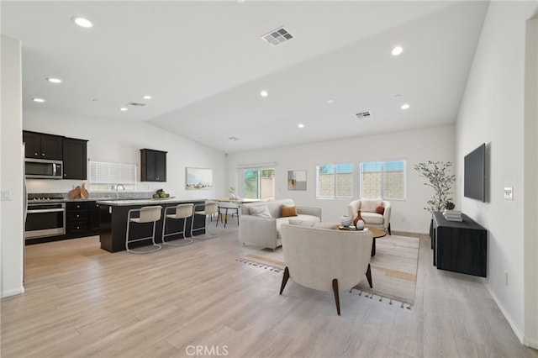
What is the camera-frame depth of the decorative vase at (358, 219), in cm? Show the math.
Opposite edges: (358, 209), (364, 224)
Physical size across the line of sight ~ 27.3 cm
Size in the image = sqrt((364 - 358)**2 + (224 - 209)**2) = 16 px
Focal length ~ 240 px
Distance = focal length * physical size / size in the image = 240 * 27.3 / 16 = 409.5 cm
